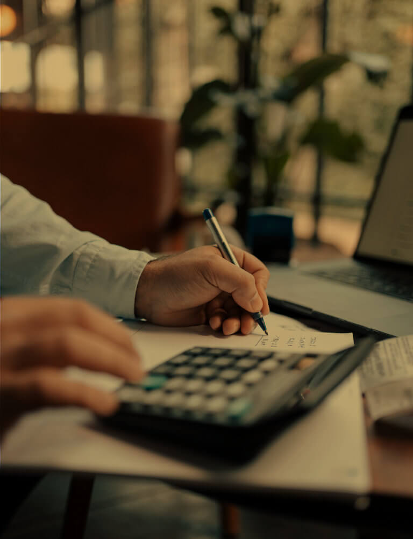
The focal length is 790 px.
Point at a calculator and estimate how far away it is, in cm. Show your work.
Pixel: (231, 395)
Opposite edges: (104, 418), (367, 354)
Size in the image = sqrt((367 - 104)^2 + (418 - 354)^2) = 271 px
True size ≈ 16.5 cm
Distance from the camera = focal length * true size / size in the image = 790 * 16.5 / 271 = 48.1 cm
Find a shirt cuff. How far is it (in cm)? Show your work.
Pixel: (109, 276)
Opposite edges: (87, 243), (134, 317)
Size in the image = sqrt((134 - 87)^2 + (317 - 243)^2) = 88 px
True size ≈ 7.7 cm
Distance from the camera = focal length * true size / size in the image = 790 * 7.7 / 88 = 69.1 cm
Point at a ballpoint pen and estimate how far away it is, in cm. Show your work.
Pixel: (228, 254)
Opposite edges: (205, 209), (266, 334)
Size in the image = sqrt((266 - 205)^2 + (334 - 209)^2) = 139 px
True size ≈ 12.5 cm
Distance from the camera = focal length * true size / size in the image = 790 * 12.5 / 139 = 71.0 cm
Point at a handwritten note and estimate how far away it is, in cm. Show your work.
Pixel: (206, 337)
Opposite edges: (133, 340), (351, 337)
Size in the image = sqrt((351 - 133)^2 + (340 - 337)^2) = 218 px
True size ≈ 17.5 cm
Distance from the camera = focal length * true size / size in the image = 790 * 17.5 / 218 = 63.4 cm
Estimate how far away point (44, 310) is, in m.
0.47
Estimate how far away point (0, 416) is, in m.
0.45
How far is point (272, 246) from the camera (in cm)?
97.1
